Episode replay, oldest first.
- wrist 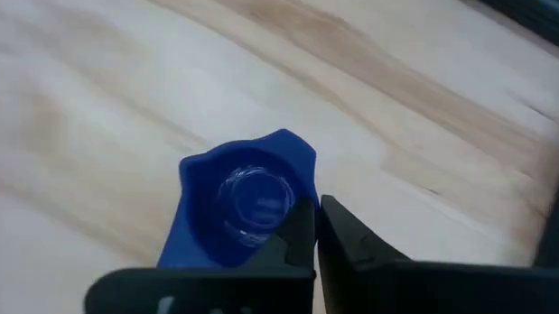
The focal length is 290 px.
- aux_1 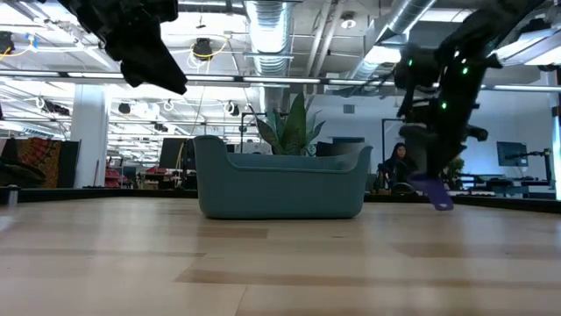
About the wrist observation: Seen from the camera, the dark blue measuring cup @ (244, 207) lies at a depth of 125 mm.
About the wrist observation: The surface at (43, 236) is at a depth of 152 mm.
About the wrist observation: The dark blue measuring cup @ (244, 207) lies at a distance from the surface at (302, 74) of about 95 mm.
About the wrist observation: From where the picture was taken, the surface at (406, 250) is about 167 mm away.
